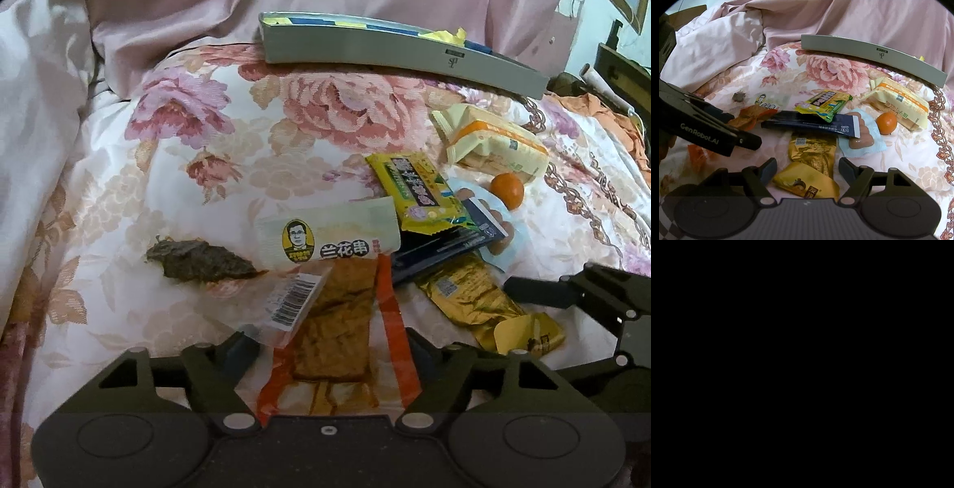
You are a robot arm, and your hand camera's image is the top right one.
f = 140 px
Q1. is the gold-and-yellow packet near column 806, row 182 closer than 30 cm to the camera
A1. yes

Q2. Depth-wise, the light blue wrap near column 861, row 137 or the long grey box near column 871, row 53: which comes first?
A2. the light blue wrap

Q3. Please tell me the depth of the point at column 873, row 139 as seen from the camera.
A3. around 17.2 cm

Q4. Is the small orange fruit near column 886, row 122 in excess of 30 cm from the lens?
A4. no

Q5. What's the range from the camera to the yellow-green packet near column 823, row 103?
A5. around 19.6 cm

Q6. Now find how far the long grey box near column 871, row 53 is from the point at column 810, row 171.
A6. around 24.6 cm

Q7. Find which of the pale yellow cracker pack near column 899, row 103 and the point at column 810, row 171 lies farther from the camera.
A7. the pale yellow cracker pack near column 899, row 103

